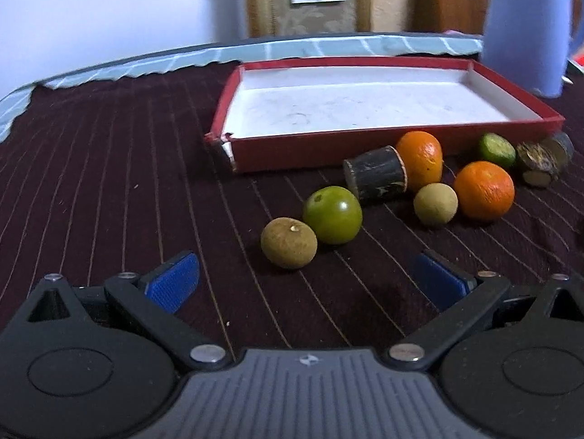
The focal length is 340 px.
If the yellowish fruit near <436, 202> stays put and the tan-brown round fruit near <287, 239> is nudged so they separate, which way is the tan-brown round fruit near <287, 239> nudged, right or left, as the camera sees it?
Left
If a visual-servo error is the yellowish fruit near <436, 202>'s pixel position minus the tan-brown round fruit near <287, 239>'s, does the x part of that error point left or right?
Right
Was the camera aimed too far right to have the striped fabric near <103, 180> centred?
Yes
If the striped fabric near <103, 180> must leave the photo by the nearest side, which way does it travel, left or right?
Left
